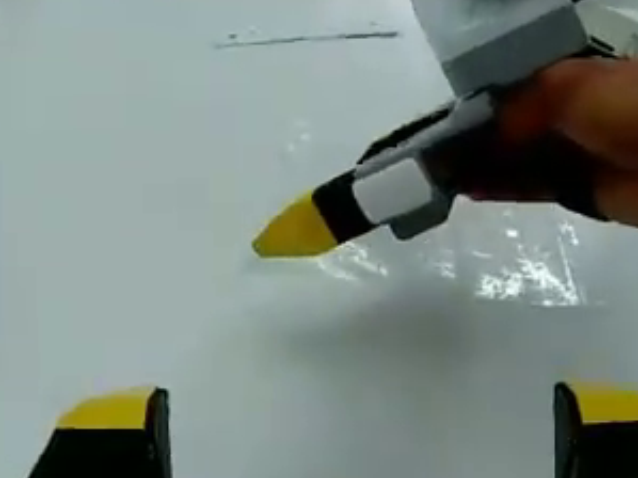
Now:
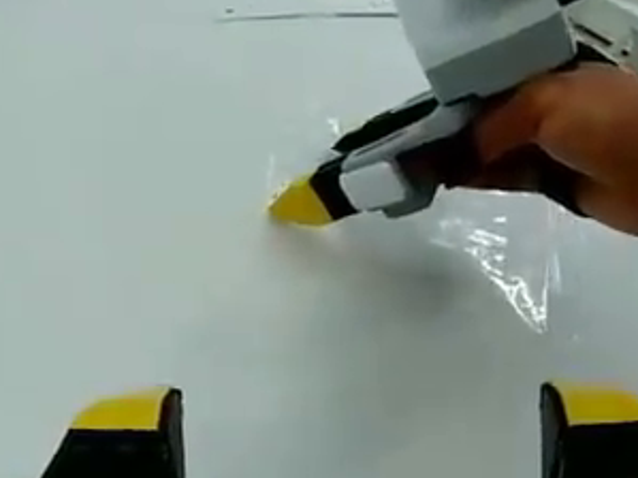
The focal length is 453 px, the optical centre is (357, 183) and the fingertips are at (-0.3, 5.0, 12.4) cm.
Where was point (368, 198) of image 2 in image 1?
[385, 206]
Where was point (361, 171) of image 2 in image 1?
[380, 174]
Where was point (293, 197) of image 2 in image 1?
[292, 216]
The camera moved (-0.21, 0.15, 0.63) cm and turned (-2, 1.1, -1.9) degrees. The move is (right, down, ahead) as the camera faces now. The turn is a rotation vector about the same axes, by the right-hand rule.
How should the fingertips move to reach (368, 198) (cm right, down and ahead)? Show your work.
Match in image 1: (385, 206)
Lens distortion: small
Corrected for the turn = (385, 206) rotated by (2, -1.1, 1.9) degrees = (376, 191)
Disparity in x = 376 - 368 = 8 px, too small to triangulate
Estimated depth ≈ 20.6 cm
Right of the camera = (x - centre x) × depth / focal length = (368 - 357) × 20.6 / 453 = 0.5 cm
Down from the camera = (y - centre y) × depth / focal length = (198 - 183) × 20.6 / 453 = 0.7 cm
From the fingertips = (right, down, depth) - fingertips = (0.5, 0.7, 20.6) - (-0.3, 5.0, 12.4) = (0.8, -4.3, 8.2) cm
Between the fingers? no
